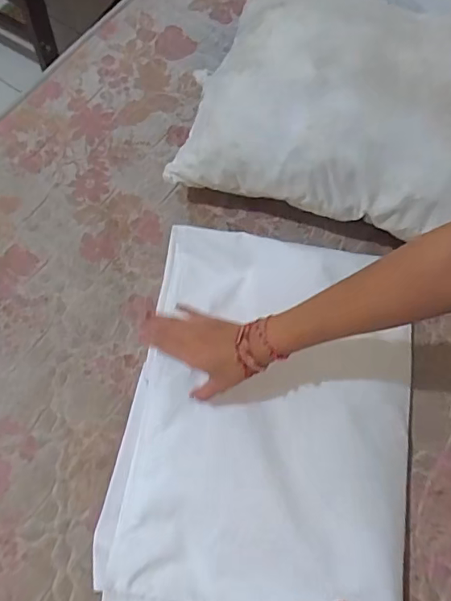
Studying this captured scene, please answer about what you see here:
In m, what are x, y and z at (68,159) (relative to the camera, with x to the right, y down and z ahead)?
(-0.255, -0.229, 0.747)

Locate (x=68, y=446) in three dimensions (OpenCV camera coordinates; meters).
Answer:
(-0.199, 0.181, 0.617)

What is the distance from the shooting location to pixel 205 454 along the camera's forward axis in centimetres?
60.0

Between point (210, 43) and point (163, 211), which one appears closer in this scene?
point (163, 211)

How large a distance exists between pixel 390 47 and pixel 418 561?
2.008 ft

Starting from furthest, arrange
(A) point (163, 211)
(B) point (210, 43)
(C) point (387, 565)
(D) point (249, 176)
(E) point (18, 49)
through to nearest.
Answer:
(E) point (18, 49) → (B) point (210, 43) → (A) point (163, 211) → (D) point (249, 176) → (C) point (387, 565)

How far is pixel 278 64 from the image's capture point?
606 millimetres

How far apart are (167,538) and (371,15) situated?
0.704m

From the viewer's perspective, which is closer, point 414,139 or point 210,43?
point 414,139

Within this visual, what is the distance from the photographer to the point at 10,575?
1.857ft

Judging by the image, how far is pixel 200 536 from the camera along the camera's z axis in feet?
1.885

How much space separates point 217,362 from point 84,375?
0.204m

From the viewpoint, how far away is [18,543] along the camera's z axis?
57.7 centimetres

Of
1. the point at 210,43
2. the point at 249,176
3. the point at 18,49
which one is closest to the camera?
the point at 249,176

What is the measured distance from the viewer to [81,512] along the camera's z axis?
0.600 metres

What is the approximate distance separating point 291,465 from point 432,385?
224 mm

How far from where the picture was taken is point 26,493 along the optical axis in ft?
1.944

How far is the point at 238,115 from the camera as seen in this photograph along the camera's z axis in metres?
0.621

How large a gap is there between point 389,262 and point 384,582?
356 mm

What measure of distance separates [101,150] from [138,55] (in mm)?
214

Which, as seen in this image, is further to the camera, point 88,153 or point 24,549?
point 88,153

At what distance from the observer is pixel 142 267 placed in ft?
2.309

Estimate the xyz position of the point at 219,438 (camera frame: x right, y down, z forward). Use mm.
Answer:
(-10, 162, 607)
